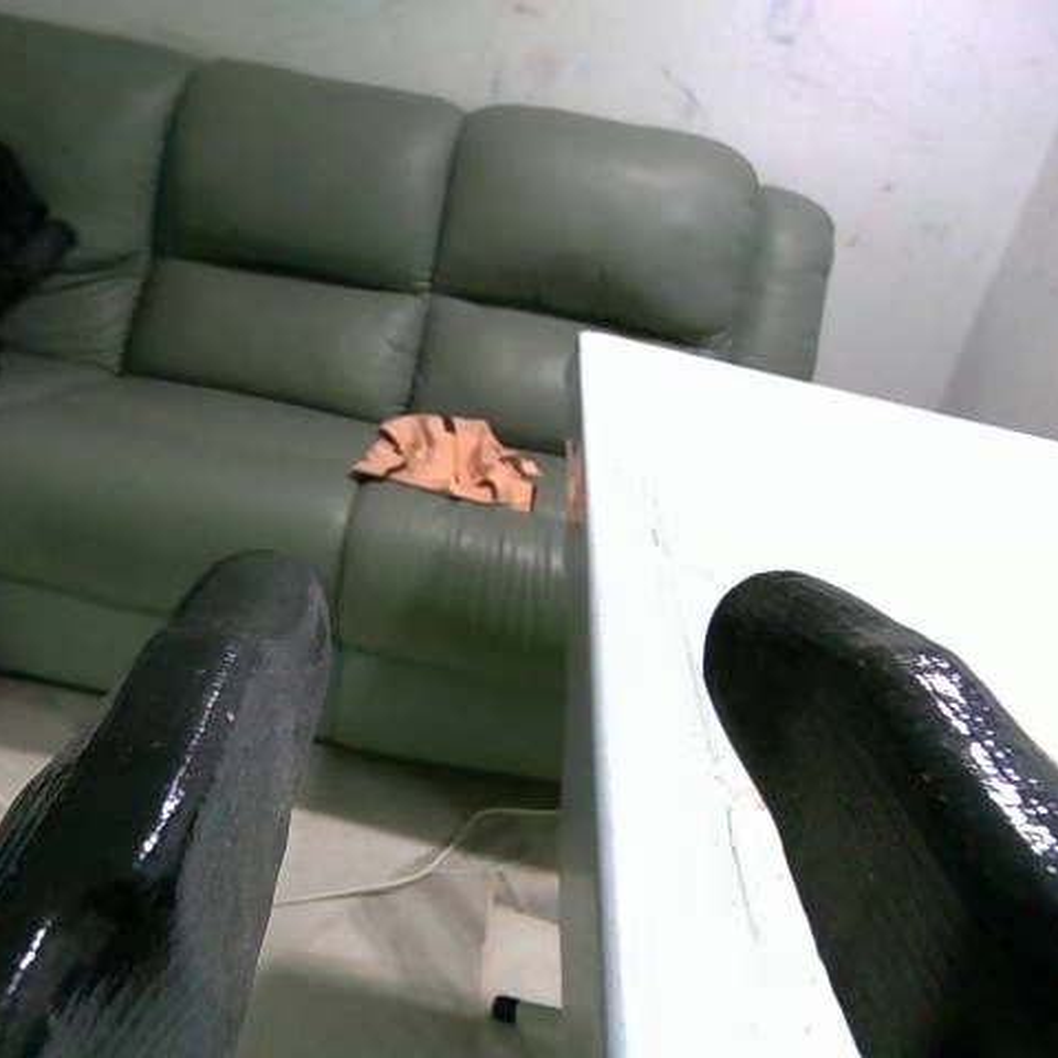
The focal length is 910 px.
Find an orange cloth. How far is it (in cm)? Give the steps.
Pixel: (444, 461)
Edge pixels: (375, 438), (539, 475)
Span in pixels = sqrt((539 - 375)**2 + (475 - 438)**2) = 168 px
True span ~ 24.1 cm
Depth = focal length * true span / span in pixels = 910 * 24.1 / 168 = 130.5 cm
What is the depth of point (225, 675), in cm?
7.2
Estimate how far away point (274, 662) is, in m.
0.078
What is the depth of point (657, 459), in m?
0.543
